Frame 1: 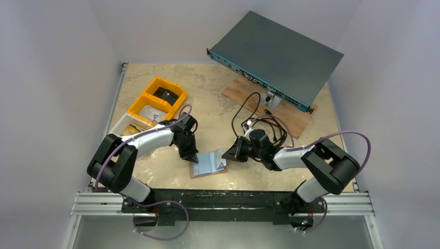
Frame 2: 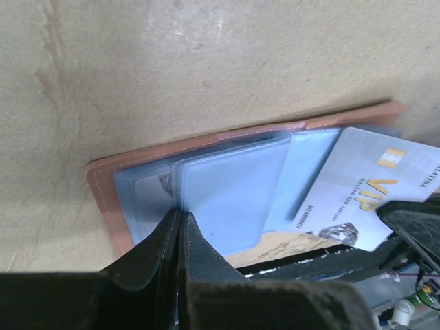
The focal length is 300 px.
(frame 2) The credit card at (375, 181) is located 10.5 centimetres from the end effector's fingertips.
